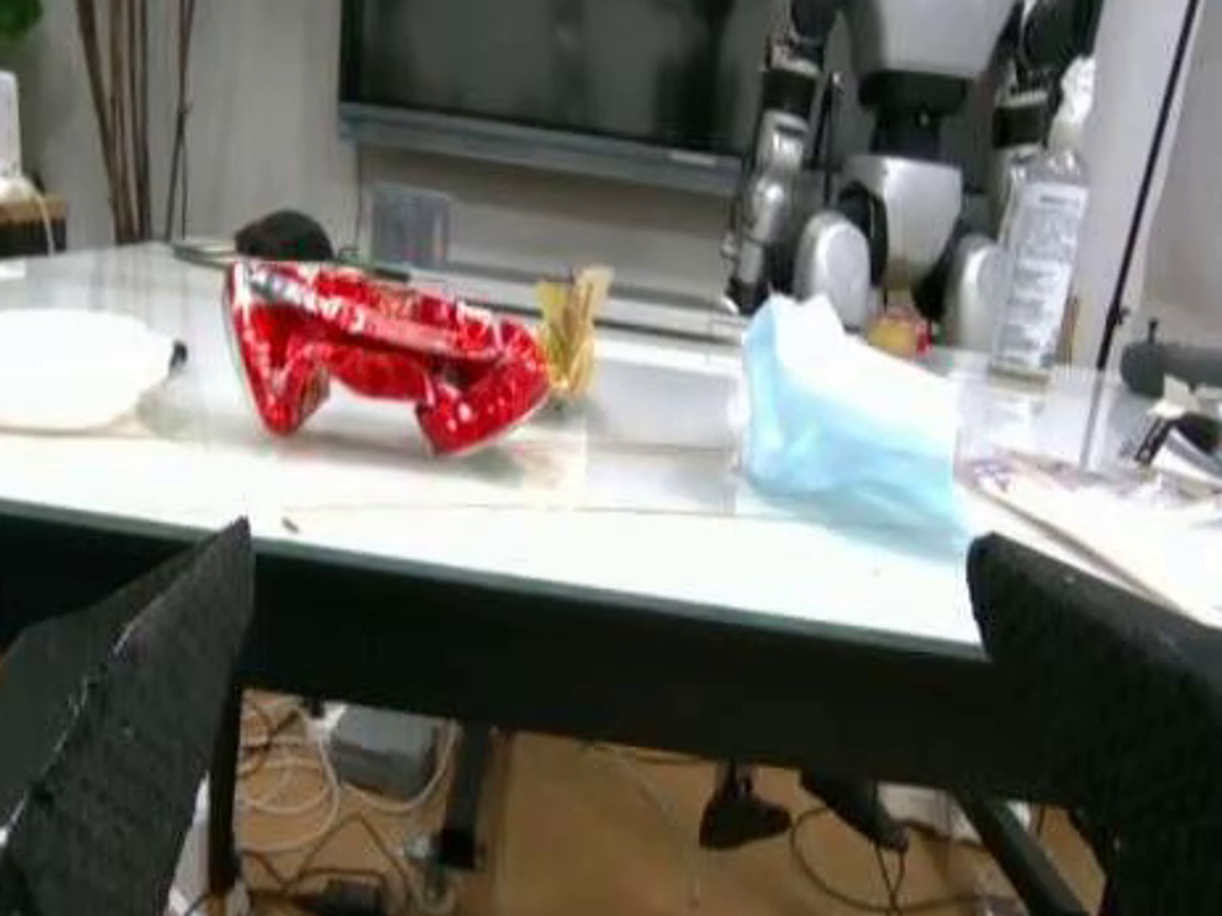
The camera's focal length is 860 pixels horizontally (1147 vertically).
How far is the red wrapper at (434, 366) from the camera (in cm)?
32.6
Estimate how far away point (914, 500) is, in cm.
33.1
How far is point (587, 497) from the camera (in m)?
0.324
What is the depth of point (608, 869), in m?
1.507
